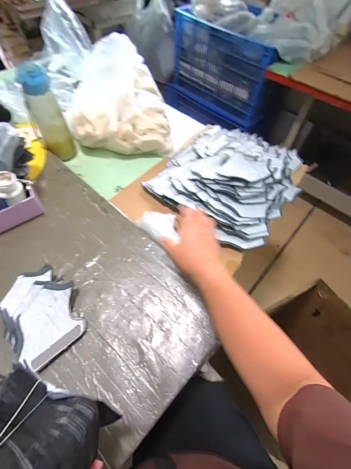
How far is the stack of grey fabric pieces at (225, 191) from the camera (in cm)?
65.0
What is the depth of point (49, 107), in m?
0.60
